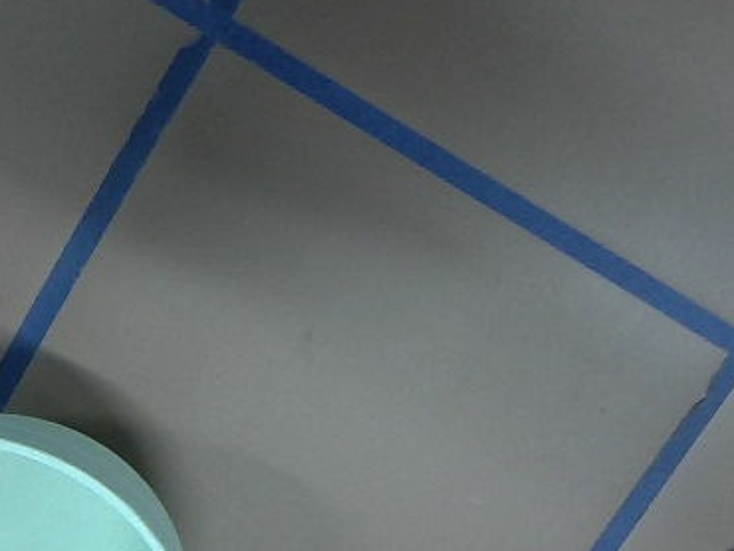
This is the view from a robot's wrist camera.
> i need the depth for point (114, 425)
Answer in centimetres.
35.0 cm.
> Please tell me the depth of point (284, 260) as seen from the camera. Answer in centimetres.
33.9 cm.
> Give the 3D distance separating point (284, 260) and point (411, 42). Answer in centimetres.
9.1 cm.
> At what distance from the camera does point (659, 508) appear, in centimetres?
36.4 cm.
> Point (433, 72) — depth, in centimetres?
32.7 cm.
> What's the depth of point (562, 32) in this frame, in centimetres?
32.6 cm.
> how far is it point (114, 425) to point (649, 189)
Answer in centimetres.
21.9 cm.
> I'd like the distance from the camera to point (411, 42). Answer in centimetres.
32.5 cm.
